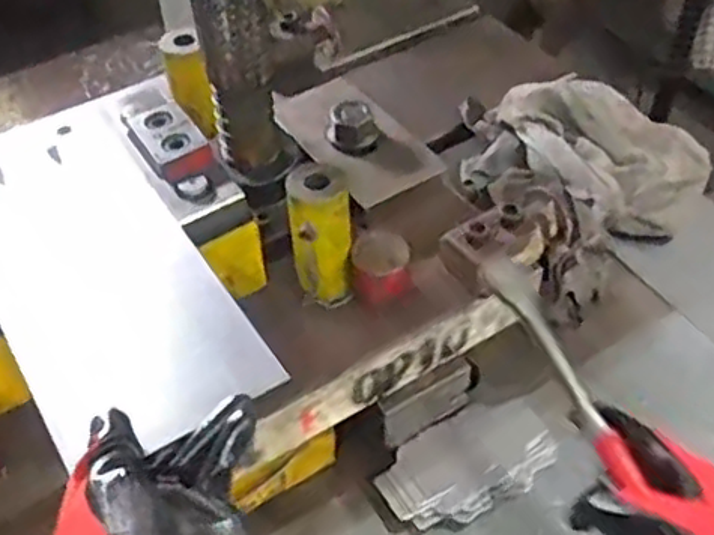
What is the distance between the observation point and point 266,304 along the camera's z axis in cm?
60.2

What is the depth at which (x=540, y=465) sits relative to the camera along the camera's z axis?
2.081ft

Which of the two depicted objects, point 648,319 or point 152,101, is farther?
point 648,319

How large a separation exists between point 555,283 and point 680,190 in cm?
16.2

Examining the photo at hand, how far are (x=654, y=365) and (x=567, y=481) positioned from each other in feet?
0.498

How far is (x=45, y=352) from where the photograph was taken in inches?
18.58

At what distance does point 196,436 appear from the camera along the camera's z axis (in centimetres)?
43.0

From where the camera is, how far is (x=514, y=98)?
0.878m

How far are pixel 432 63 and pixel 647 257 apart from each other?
402mm

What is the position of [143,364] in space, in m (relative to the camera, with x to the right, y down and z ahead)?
(-0.118, 0.053, 0.467)

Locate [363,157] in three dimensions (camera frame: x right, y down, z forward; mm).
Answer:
(5, -90, 691)

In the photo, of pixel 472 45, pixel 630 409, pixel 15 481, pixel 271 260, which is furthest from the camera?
pixel 472 45

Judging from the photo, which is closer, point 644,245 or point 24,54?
point 644,245

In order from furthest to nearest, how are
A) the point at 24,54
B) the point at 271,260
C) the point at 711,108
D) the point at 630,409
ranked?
the point at 711,108, the point at 24,54, the point at 630,409, the point at 271,260

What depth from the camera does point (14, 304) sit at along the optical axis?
49.9cm

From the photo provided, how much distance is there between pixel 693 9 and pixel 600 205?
1247 millimetres

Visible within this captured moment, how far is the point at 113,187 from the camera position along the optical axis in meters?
0.569

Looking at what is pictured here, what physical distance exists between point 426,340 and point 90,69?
100.7 cm

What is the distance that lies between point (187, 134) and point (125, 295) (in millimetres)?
136

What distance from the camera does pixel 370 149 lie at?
26.85 inches

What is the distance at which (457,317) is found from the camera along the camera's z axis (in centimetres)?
60.0

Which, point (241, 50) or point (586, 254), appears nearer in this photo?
point (241, 50)

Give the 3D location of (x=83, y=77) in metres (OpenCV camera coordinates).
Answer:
(-0.444, -0.309, 1.372)
